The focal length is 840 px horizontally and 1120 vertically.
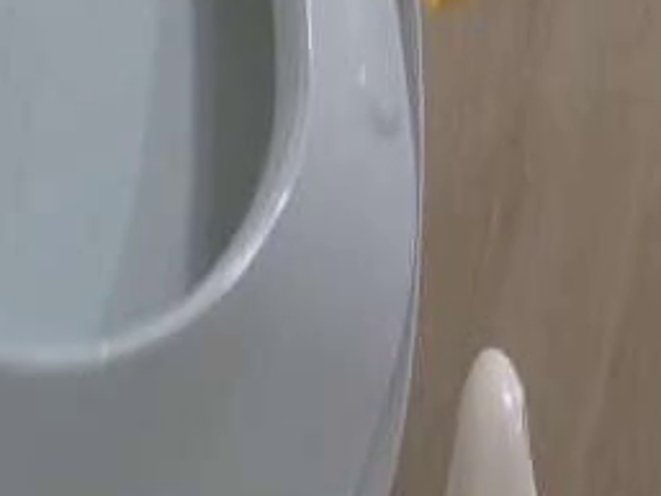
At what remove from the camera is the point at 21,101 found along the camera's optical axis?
327 mm

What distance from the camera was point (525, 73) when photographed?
0.74m

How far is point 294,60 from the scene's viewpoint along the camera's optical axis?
342mm

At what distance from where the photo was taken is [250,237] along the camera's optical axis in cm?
30.7

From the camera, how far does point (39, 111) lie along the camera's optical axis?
0.33 meters

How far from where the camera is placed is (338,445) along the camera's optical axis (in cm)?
34.5

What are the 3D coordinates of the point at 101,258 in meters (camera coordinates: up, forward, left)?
(-0.004, 0.341, 0.087)

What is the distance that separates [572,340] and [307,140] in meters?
0.40

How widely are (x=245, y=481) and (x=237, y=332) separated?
4.3 cm

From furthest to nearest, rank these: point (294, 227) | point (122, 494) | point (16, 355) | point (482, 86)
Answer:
point (482, 86) > point (294, 227) > point (122, 494) > point (16, 355)

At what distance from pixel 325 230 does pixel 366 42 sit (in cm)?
7.8

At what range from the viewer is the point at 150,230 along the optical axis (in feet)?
1.17

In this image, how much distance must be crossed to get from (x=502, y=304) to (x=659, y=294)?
13.4cm

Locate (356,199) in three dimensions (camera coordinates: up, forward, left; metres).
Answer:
(0.015, 0.352, -0.011)

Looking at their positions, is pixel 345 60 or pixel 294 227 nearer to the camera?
pixel 294 227

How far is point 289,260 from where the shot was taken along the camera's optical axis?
319 millimetres

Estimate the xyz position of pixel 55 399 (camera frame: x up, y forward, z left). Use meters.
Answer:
(-0.033, 0.251, 0.078)

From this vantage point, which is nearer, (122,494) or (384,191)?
(122,494)

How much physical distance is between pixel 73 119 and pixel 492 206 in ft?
1.50

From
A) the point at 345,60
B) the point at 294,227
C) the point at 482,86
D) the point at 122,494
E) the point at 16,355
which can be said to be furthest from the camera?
the point at 482,86

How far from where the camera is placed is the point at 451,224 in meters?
0.75

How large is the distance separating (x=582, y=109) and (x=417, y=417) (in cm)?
24.5

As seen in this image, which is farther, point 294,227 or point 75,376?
point 294,227
